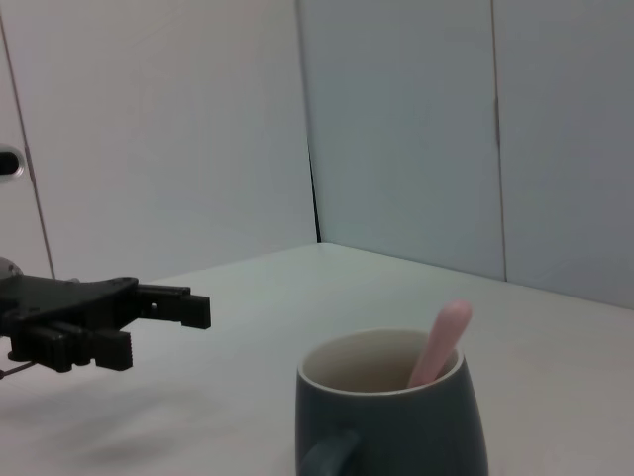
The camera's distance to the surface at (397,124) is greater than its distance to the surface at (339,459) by 21.9 inches.
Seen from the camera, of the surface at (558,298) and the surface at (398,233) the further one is the surface at (398,233).
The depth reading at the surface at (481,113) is 26.5 inches.
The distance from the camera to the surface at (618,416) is 15.2 inches.
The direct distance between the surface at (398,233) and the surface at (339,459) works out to 24.4 inches.
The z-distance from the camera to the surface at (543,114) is 23.8 inches.
